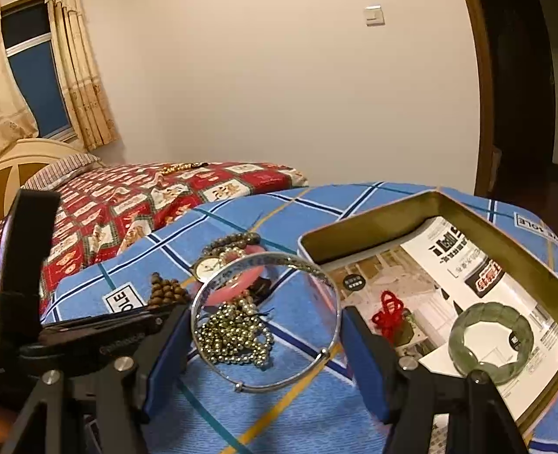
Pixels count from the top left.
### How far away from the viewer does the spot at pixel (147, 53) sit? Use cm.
166.0 cm

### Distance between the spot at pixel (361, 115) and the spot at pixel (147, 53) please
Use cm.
176.9 cm

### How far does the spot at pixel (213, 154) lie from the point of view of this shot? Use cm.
188.3 cm

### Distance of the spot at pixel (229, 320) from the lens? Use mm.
187 mm

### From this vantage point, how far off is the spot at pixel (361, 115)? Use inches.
45.6 in

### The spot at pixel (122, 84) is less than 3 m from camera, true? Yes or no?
yes

